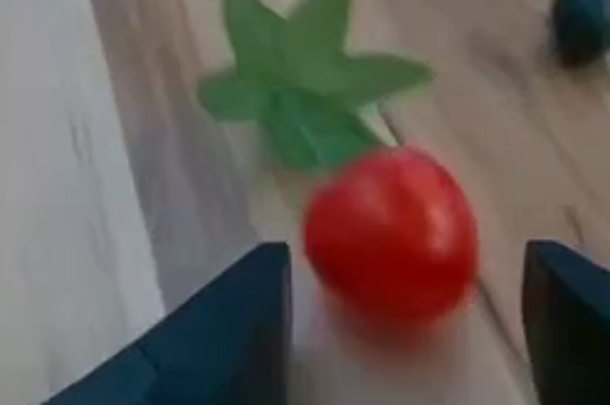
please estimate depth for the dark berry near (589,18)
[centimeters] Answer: approx. 14.3 cm
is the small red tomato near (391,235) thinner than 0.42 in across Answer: nope
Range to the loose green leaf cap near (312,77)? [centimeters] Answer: approx. 14.4 cm
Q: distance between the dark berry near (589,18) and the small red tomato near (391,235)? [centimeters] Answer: approx. 6.3 cm
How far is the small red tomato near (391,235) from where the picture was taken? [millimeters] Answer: approx. 105 mm
